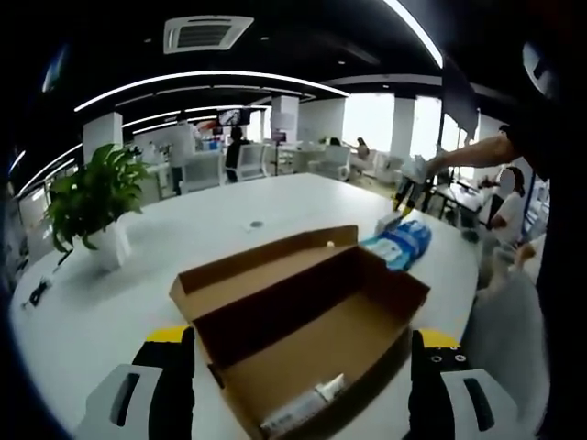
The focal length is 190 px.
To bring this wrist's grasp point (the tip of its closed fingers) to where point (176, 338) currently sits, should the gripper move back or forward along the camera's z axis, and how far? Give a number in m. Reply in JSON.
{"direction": "back", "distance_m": 0.048}

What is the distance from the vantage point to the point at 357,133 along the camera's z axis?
4.39 metres

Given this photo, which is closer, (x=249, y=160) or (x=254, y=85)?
(x=249, y=160)

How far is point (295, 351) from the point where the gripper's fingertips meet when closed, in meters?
0.17

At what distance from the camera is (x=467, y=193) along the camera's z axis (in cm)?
104.4

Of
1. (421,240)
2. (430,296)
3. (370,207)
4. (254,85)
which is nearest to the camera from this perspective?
(430,296)

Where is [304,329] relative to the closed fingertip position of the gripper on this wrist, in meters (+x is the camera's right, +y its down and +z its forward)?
(0.003, 0.087, 0.160)

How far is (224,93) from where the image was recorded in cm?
414.7

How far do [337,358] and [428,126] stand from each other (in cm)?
467.6

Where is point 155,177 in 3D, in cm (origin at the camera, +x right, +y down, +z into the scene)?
(-220.9, -96.4, 215.6)

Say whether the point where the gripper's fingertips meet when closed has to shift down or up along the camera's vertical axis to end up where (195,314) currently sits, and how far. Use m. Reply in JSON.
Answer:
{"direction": "down", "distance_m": 0.036}

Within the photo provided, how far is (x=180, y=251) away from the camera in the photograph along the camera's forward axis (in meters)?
0.45

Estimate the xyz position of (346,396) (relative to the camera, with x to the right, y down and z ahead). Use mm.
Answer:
(55, 200, 189)

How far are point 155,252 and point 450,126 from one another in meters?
4.62

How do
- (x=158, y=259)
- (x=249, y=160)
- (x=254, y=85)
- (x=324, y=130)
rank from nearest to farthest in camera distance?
1. (x=158, y=259)
2. (x=249, y=160)
3. (x=254, y=85)
4. (x=324, y=130)

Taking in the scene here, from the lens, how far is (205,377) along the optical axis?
19.5 centimetres

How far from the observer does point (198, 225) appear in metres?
0.58

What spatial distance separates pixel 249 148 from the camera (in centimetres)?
229.9

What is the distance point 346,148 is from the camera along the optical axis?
9.478 ft

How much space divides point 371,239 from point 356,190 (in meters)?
0.61

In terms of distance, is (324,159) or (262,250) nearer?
(262,250)

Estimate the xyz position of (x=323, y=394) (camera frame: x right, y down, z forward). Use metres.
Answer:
(0.022, 0.172, 0.169)

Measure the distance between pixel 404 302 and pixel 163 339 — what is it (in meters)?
0.32

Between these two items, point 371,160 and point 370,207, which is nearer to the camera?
point 370,207

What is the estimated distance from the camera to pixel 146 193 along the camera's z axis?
2.12 m

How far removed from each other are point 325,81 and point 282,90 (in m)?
1.32

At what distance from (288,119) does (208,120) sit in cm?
385.8
